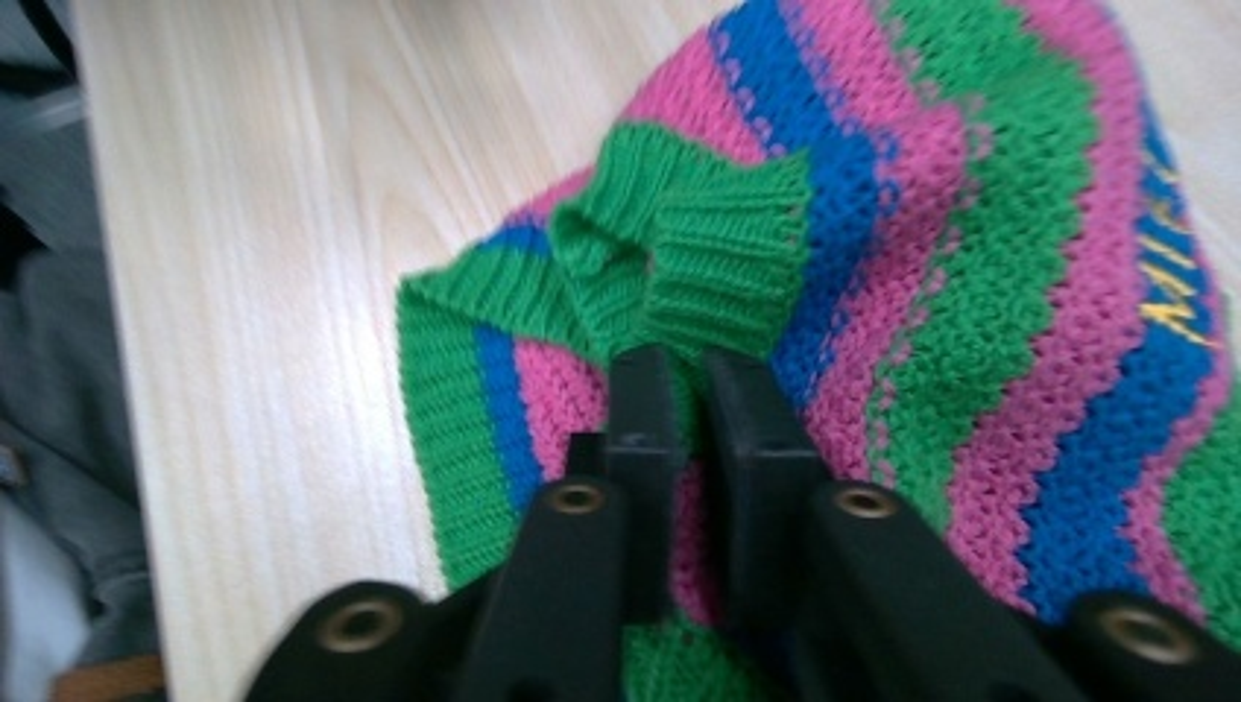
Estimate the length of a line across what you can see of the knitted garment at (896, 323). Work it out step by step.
Actual span ≈ 13.2 cm
Opposite edges: (399, 323), (1224, 323)
Span in pixels = 1224 - 399 = 825 px
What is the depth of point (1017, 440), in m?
0.08
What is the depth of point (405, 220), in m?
0.15
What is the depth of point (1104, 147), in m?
0.08
